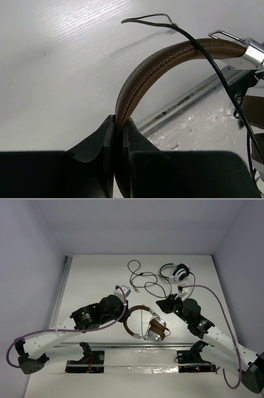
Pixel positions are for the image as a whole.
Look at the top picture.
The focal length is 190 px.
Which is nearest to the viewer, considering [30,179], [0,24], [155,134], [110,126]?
[30,179]

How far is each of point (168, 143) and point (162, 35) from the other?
218 millimetres

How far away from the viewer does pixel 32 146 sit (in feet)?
1.003

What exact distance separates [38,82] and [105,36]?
0.459ft

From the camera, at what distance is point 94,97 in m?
0.334

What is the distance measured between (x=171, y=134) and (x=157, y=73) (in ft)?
0.942

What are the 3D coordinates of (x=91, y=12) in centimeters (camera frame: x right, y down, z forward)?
(-7.1, -15.2, 32.4)

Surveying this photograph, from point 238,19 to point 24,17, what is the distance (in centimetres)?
43.8

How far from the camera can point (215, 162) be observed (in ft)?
0.106

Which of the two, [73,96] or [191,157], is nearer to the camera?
[191,157]

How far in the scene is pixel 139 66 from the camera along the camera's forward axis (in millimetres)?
133

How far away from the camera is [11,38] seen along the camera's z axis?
0.288 meters

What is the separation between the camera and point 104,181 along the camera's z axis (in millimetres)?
75

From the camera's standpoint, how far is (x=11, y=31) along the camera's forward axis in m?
0.287

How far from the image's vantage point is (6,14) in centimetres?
28.4

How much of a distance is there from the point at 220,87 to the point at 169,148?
0.177 meters

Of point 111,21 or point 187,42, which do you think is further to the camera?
point 111,21

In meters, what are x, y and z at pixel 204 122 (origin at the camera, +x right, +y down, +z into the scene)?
(0.157, 0.052, 0.407)

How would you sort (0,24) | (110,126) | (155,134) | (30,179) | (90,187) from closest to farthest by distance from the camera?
(30,179) < (90,187) < (110,126) < (0,24) < (155,134)

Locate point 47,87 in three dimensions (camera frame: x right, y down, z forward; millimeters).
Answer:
(-142, -18, 308)

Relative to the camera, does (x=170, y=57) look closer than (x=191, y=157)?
No

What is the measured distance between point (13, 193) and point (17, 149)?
0.326m

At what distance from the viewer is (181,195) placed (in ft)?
0.095
